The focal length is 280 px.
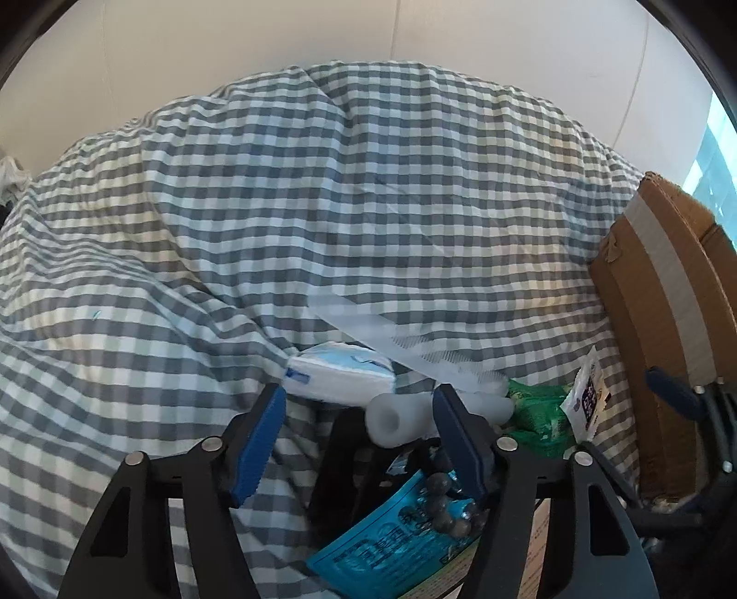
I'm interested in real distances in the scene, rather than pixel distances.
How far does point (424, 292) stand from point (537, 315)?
11.1cm

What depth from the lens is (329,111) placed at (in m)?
0.198

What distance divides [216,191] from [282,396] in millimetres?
179

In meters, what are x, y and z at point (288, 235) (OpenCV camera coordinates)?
(-0.054, -0.063, 0.211)

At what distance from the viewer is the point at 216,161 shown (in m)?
0.184

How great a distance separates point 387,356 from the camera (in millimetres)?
191

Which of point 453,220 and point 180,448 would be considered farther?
point 453,220

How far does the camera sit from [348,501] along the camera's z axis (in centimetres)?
11.5

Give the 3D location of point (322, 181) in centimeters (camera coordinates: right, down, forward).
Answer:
(-2.9, -10.9, 21.3)

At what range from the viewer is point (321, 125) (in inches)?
7.88

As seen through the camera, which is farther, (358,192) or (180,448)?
(358,192)

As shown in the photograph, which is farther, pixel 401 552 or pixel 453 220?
pixel 453 220

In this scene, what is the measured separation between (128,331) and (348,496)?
5.71 inches

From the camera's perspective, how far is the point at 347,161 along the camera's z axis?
213 millimetres

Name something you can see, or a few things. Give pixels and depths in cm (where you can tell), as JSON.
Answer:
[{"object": "open cardboard box", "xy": [659, 300]}, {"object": "white foam tube", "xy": [396, 417], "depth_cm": 10.7}, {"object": "teal packet", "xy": [392, 549], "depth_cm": 10.1}, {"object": "sachet", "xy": [587, 396], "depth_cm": 15.5}, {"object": "grey-and-white checked cloth", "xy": [231, 208], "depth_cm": 20.2}, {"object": "clear plastic strip", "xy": [396, 341]}]

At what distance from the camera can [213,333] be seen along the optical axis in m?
0.170

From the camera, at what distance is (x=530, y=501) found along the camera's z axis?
0.049 m

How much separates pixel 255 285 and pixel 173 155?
13.6 centimetres
